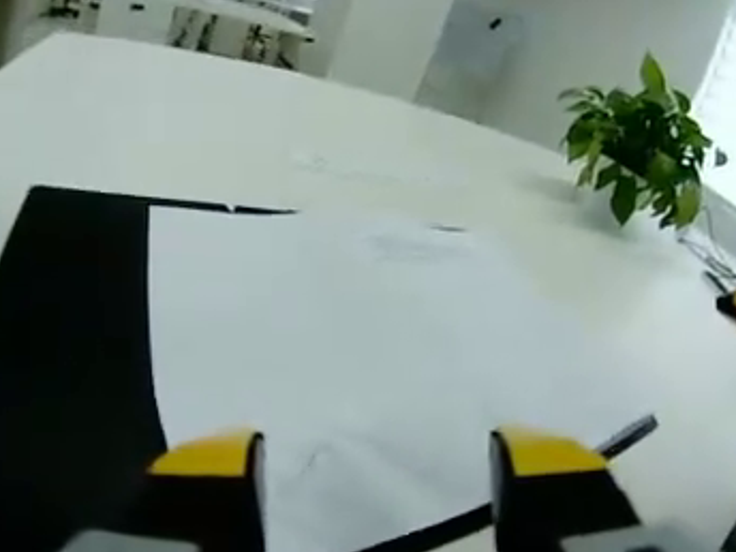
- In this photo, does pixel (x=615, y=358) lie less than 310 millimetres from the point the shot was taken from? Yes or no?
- No.
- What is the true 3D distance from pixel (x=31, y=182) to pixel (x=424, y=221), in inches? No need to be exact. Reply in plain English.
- The estimated distance from pixel (x=424, y=221) to pixel (x=31, y=182) is 17 inches.
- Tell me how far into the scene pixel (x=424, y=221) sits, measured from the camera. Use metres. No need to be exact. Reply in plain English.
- The camera sees pixel (x=424, y=221) at a depth of 0.52 metres.
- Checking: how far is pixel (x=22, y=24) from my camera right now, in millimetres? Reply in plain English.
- The z-distance from the camera to pixel (x=22, y=24) is 2091 millimetres.
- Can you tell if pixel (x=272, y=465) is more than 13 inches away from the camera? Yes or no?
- No.
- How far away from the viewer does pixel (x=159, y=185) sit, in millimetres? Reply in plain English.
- Pixel (x=159, y=185) is at a depth of 378 millimetres.
